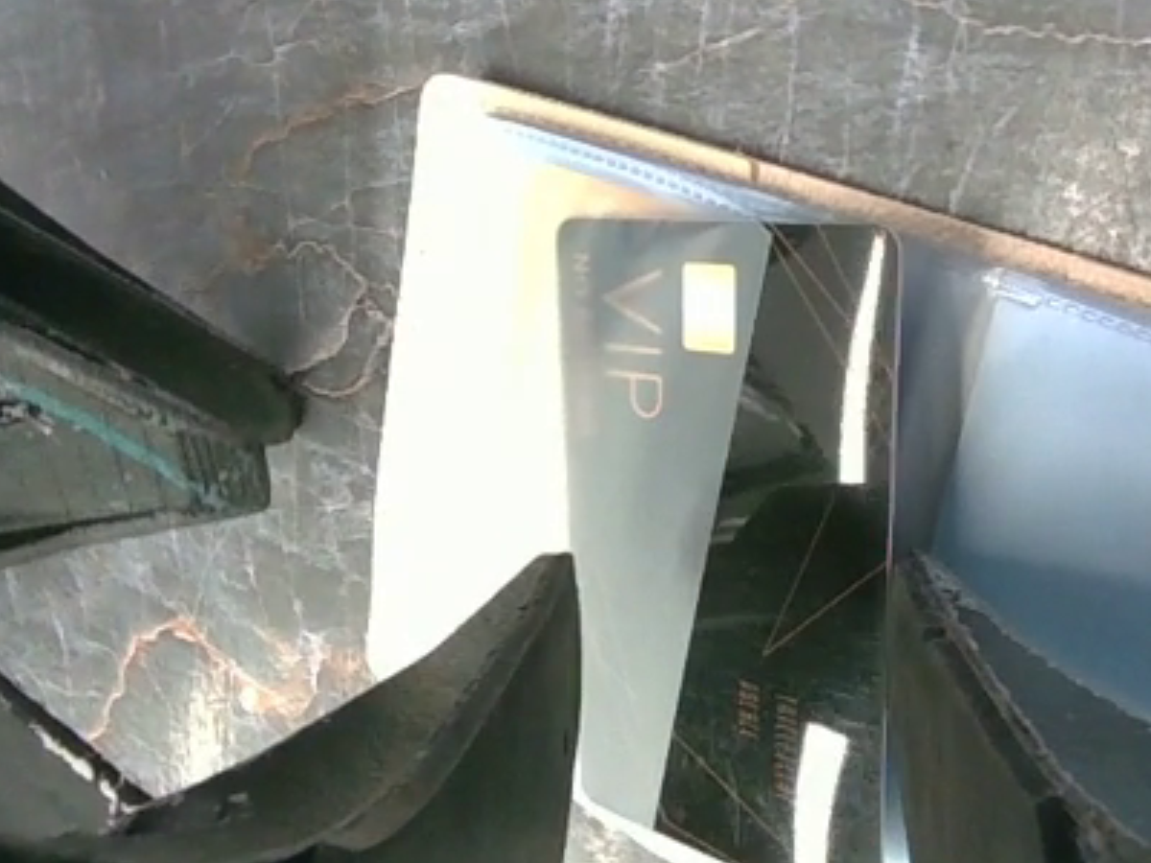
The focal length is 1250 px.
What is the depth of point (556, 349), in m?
0.19
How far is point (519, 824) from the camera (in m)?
0.10
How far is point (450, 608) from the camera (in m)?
0.21
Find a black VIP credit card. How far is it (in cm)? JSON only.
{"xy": [723, 317], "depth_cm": 15.2}
